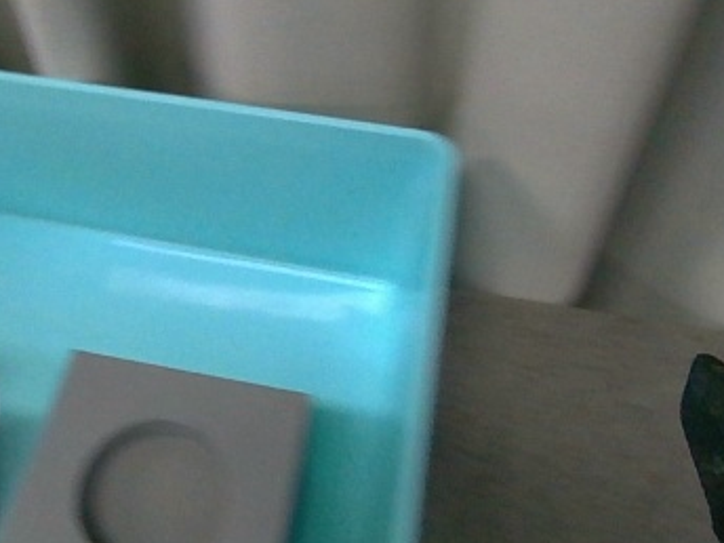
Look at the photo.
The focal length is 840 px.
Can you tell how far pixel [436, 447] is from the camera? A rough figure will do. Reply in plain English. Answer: It's about 385 millimeters away.
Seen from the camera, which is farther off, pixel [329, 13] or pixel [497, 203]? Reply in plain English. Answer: Pixel [497, 203] is farther.
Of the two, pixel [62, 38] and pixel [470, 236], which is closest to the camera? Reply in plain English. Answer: The nearer one is pixel [62, 38].
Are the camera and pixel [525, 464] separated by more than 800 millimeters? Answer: no
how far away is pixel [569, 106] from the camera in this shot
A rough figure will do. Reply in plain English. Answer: Looks like 329 millimeters.
